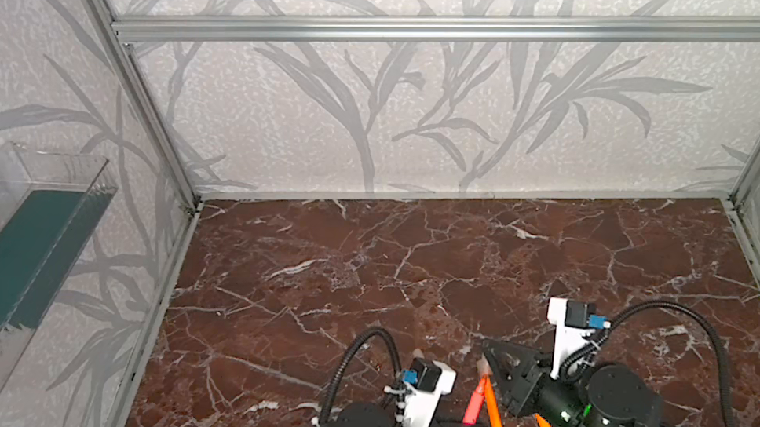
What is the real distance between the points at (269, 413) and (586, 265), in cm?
63.9
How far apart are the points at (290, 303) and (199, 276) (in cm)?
19.5
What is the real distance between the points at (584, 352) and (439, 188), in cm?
69.7
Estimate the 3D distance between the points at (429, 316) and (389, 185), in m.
0.349
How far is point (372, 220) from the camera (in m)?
1.208
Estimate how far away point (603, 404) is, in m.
0.550
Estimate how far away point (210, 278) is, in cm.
110.6
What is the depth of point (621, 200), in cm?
124.7
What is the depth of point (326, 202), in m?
1.242
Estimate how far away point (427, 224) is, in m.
1.193
